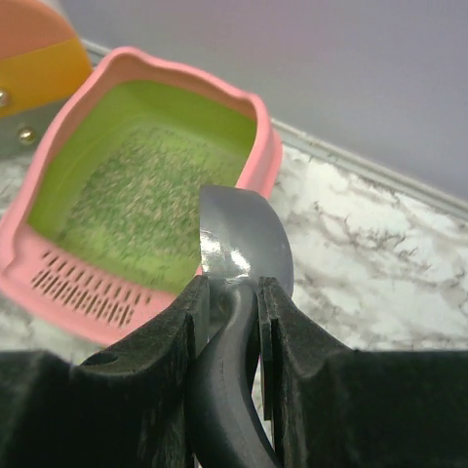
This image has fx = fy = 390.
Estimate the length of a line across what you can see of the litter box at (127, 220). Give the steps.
True size ≈ 34.6 cm
Opposite edges: (70, 331), (204, 72)
Size in pixels = √((204 - 70)² + (331 - 72)²) = 292 px
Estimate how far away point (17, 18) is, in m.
0.40
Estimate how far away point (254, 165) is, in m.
0.45
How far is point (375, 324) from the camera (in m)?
0.54
